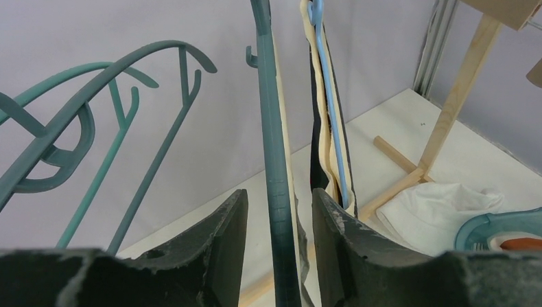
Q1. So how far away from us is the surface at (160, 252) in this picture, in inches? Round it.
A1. Depth: 3 inches.

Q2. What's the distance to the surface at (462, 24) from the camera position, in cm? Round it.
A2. Approximately 65 centimeters.

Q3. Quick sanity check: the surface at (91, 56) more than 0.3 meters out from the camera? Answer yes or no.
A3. yes

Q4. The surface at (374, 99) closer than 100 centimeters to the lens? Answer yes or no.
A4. yes

